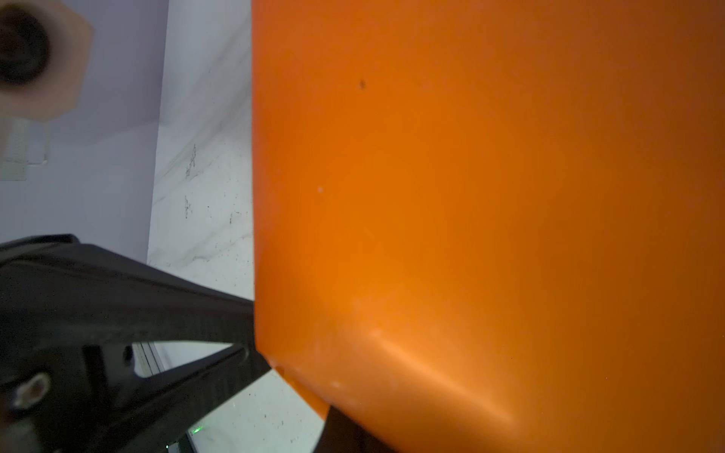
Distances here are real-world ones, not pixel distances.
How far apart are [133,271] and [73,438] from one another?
0.045 metres

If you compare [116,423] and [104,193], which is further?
[104,193]

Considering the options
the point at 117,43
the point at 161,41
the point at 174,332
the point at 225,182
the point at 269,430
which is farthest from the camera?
the point at 161,41

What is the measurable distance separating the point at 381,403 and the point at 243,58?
280 mm

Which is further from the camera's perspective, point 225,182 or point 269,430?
point 225,182

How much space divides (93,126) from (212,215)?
0.323 meters

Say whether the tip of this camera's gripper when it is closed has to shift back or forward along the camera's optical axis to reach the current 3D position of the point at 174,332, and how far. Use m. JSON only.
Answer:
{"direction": "back", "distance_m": 0.019}

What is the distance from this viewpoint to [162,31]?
429mm

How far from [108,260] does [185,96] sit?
34.1 centimetres

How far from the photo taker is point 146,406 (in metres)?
0.085

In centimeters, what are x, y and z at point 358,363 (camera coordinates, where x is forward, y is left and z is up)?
(6.8, 0.0, -3.6)

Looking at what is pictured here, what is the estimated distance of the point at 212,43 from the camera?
0.288 metres

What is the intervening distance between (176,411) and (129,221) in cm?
53.5

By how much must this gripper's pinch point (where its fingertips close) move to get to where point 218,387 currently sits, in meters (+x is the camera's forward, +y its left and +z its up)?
(-0.008, 0.049, -0.003)

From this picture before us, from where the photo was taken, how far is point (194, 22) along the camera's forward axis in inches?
12.85

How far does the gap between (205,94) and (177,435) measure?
318 mm

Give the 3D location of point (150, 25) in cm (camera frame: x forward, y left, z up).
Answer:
(41.7, 34.1, 29.9)

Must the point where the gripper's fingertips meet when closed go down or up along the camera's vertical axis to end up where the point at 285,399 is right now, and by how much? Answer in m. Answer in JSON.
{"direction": "down", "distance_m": 0.074}

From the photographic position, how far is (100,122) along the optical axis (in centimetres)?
41.1

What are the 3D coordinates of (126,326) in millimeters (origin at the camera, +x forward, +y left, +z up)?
(70, 64, -27)

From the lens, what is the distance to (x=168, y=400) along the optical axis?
85 mm

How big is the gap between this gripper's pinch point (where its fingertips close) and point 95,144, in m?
0.560

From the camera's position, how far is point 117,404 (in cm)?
8.5

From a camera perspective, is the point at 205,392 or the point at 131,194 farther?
the point at 131,194

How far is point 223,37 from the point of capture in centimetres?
27.0

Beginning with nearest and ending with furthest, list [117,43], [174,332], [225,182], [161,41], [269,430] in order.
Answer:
[174,332] < [269,430] < [225,182] < [117,43] < [161,41]

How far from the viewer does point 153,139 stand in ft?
1.515
